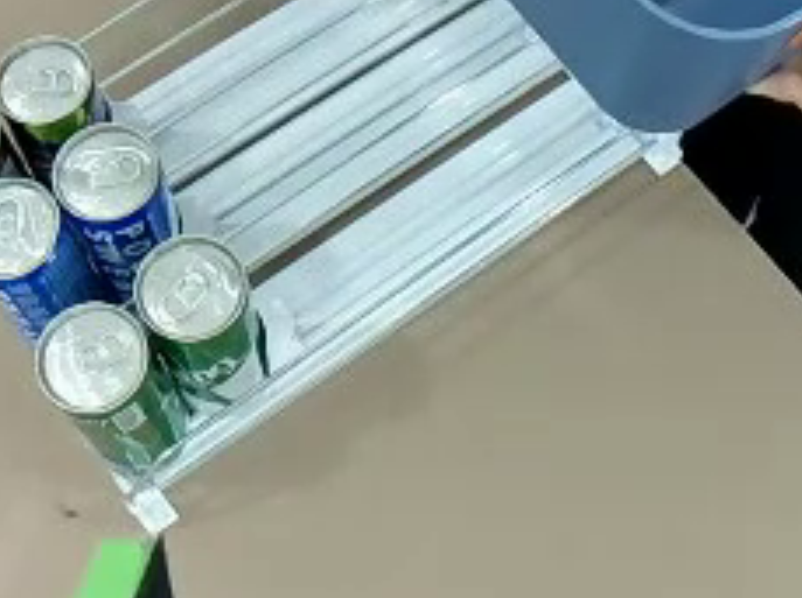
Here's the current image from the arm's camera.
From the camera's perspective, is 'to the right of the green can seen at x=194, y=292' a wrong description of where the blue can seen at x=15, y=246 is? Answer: yes
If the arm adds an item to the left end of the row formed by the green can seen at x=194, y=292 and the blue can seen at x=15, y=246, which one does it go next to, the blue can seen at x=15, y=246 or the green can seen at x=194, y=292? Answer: the blue can
